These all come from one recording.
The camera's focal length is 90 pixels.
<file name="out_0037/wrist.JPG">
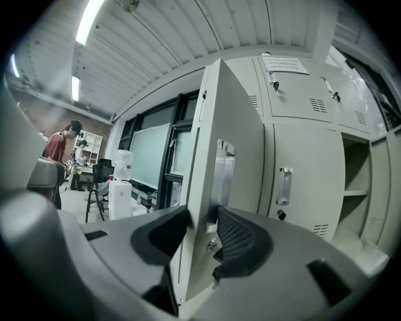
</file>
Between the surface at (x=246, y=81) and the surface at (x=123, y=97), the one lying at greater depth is the surface at (x=123, y=97).
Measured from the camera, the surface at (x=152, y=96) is 1.73 m away.
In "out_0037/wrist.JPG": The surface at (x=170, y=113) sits 1.81 m from the camera.
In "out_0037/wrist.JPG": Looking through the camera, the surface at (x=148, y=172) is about 1.75 m away.
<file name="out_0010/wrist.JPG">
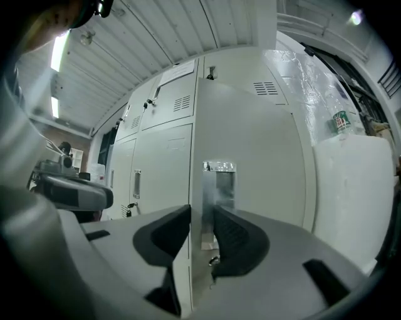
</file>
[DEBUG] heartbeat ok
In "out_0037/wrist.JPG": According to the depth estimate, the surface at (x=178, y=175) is 1.32 m from the camera.
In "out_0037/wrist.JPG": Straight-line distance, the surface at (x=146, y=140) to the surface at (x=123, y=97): 1.68 m.
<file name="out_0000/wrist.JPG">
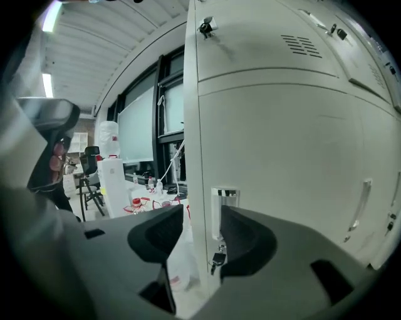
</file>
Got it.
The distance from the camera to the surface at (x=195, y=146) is 0.14 m.
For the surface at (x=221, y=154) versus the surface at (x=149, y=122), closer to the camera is the surface at (x=221, y=154).
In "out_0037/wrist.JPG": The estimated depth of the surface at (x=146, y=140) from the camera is 1.99 m.
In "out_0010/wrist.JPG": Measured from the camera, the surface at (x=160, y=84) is 0.41 m away.
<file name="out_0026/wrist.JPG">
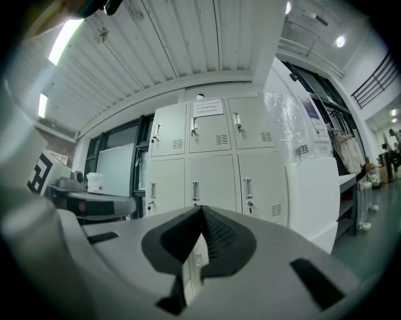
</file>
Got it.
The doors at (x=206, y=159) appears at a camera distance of 0.56 m.
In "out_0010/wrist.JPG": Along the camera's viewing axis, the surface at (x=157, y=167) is 0.30 m out.
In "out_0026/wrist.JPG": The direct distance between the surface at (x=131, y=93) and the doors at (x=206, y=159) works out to 2.18 m.
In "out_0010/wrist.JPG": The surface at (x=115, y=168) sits 0.42 m from the camera.
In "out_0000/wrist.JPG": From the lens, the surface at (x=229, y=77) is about 0.11 m away.
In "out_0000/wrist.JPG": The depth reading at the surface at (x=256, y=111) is 0.10 m.
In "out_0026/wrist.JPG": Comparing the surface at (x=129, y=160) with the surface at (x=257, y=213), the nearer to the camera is the surface at (x=257, y=213).
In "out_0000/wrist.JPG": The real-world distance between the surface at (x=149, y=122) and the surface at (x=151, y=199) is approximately 1.13 m.
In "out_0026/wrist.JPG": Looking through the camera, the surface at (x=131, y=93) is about 1.42 m away.
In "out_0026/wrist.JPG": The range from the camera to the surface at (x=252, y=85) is 1.18 m.
